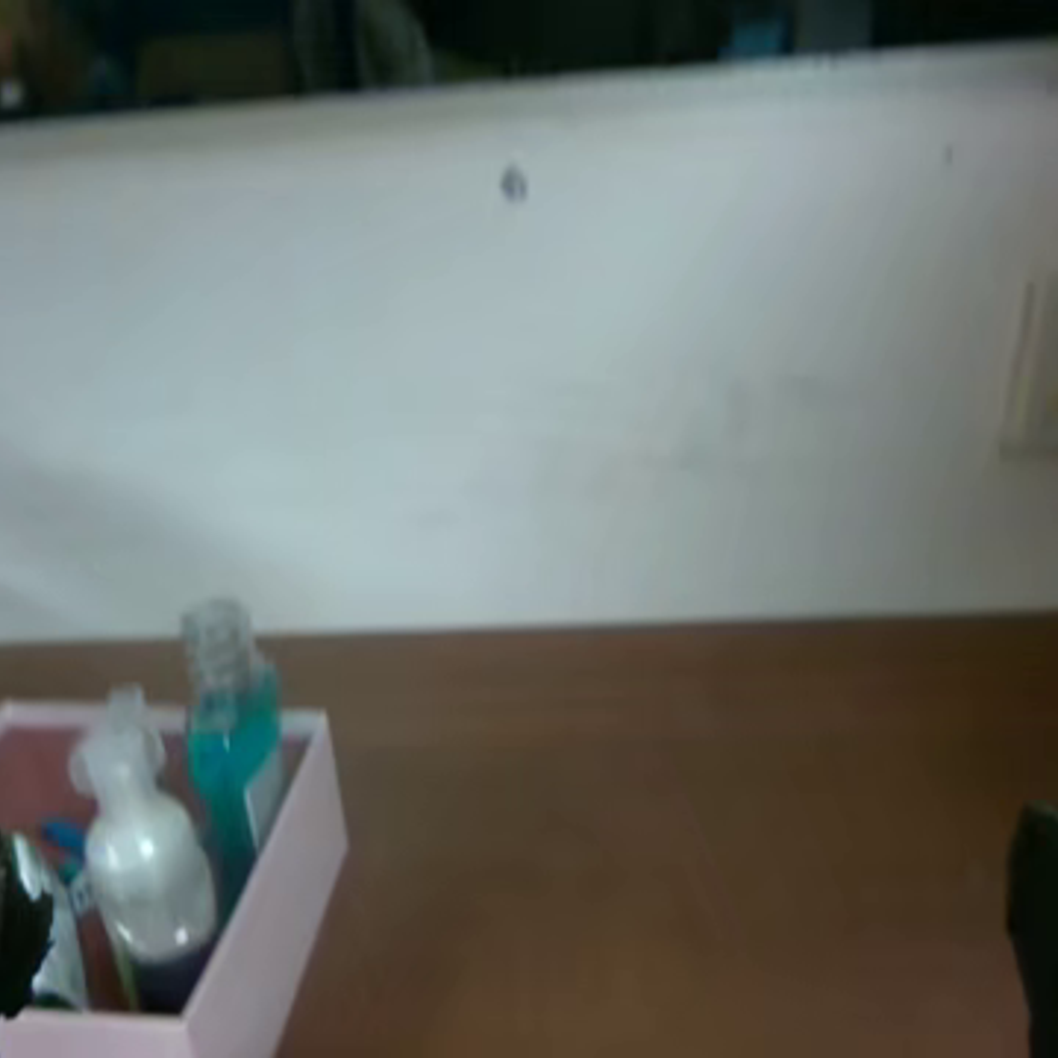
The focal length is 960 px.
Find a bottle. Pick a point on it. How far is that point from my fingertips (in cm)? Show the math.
Where the fingertips would meet: at (471, 876), depth ≈ 9.5 cm
Bottle: at (145, 862), depth ≈ 37.2 cm
Forward = object depth - fingertip depth = 37.2 - 9.5 = 27.7 cm
Right of the fingertips ≈ -12.8 cm
Down from the fingertips ≈ 9.7 cm
Total distance = √(forward² + right² + down²) = √(27.7² + (-12.8)² + 9.7²) = 32.0 cm
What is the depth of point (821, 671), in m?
0.679
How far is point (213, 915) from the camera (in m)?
0.387
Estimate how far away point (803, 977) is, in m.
0.448
